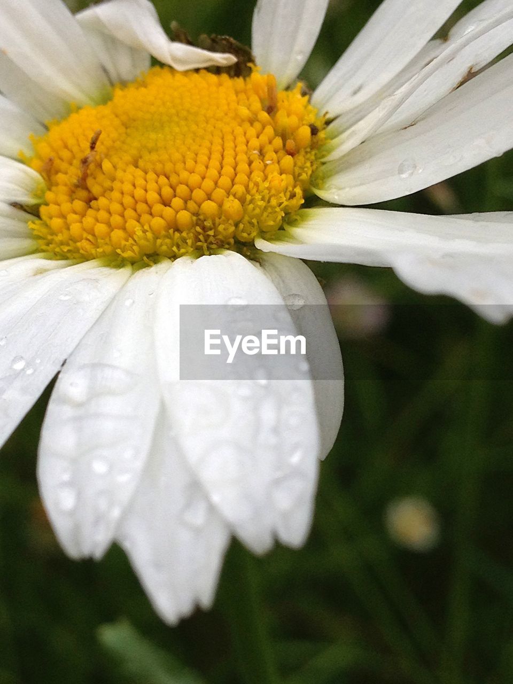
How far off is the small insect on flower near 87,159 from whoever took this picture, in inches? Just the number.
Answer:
2.6
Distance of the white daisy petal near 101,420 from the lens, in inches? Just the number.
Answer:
2.1
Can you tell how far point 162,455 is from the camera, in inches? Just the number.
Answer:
2.0
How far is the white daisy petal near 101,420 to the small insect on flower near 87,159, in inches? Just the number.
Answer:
0.8
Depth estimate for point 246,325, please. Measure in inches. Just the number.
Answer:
2.1
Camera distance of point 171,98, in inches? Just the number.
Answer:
2.7
